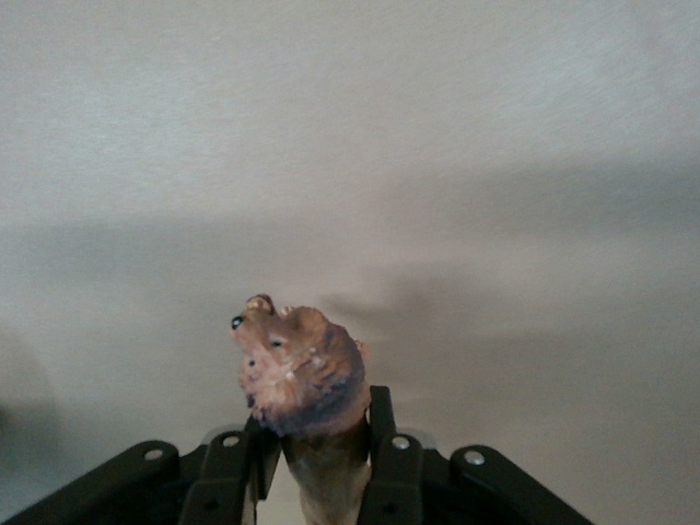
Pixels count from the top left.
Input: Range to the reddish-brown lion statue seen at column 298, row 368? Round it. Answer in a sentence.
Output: The z-distance from the camera to the reddish-brown lion statue seen at column 298, row 368 is 0.11 m.
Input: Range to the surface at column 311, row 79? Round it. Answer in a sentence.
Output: The z-distance from the camera to the surface at column 311, row 79 is 0.17 m.
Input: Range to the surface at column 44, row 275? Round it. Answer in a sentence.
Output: The z-distance from the camera to the surface at column 44, row 275 is 0.21 m.
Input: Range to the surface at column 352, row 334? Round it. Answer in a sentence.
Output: The z-distance from the camera to the surface at column 352, row 334 is 0.20 m.
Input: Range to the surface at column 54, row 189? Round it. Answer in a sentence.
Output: The z-distance from the camera to the surface at column 54, row 189 is 0.20 m.
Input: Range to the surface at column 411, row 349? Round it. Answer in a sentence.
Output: The z-distance from the camera to the surface at column 411, row 349 is 0.20 m.
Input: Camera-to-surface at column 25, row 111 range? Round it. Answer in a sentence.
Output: The surface at column 25, row 111 lies at roughly 0.19 m from the camera.
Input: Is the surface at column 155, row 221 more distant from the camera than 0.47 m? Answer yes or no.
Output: no
